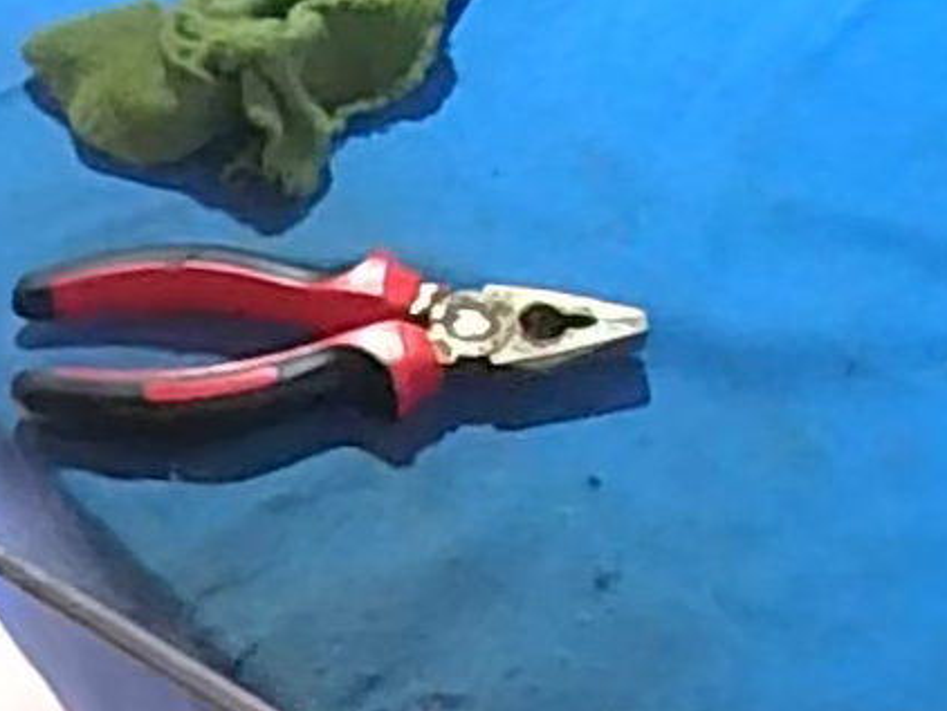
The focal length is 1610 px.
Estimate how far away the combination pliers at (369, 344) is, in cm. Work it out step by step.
Edge pixels: (16, 316), (648, 316)
Physical span across the view ≈ 16.6 cm
Span in pixels = 648 - 16 = 632 px
Distance = focal length · physical span / span in pixels = 1610 · 16.6 / 632 = 42.3 cm
